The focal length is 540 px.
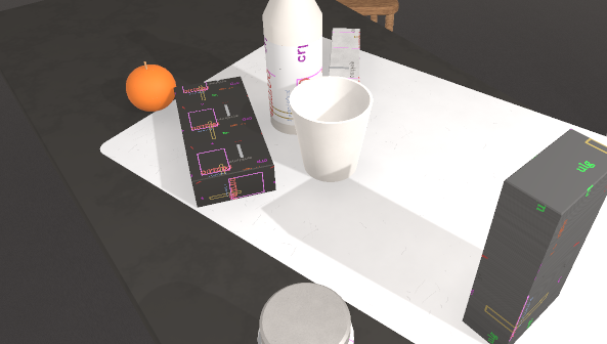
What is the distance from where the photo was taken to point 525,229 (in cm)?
36.2

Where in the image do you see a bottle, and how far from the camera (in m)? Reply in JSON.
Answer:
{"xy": [291, 39], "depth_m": 0.582}

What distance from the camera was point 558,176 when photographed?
0.36m

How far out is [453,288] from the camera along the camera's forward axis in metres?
0.50

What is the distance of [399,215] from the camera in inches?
22.29

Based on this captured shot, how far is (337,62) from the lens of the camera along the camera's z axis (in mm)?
727

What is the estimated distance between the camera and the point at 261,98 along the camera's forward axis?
732 mm

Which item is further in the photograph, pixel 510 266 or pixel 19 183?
pixel 19 183

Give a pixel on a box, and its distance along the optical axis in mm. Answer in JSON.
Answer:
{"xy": [223, 141], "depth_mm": 603}

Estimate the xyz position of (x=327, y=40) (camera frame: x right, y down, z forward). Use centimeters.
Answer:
(3.8, -21.0, 84.9)

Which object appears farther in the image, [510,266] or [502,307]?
[502,307]

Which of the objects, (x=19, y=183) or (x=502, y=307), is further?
(x=19, y=183)

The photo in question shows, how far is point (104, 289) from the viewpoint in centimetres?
150.0

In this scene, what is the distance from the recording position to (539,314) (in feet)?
1.54

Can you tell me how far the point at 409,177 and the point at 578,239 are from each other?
223mm

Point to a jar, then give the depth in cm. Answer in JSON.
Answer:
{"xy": [306, 343], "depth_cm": 34.3}

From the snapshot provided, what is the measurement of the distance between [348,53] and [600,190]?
0.44 metres

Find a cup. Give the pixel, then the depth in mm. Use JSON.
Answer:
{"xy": [331, 139], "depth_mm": 552}

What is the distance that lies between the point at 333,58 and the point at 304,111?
0.531ft

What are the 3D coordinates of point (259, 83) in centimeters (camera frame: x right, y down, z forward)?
(-6.2, -12.6, 76.0)

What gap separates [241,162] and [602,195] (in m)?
0.34
